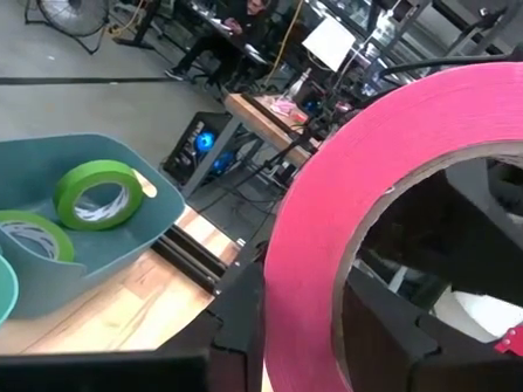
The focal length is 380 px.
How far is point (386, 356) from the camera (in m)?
0.07
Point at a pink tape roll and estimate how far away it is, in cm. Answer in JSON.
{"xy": [487, 105], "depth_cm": 8.8}
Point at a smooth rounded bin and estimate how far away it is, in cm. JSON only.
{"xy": [1, 174], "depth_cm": 45.8}
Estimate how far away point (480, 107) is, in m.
0.09
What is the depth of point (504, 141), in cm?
8.9
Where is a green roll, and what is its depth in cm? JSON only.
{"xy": [100, 214], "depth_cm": 57.5}
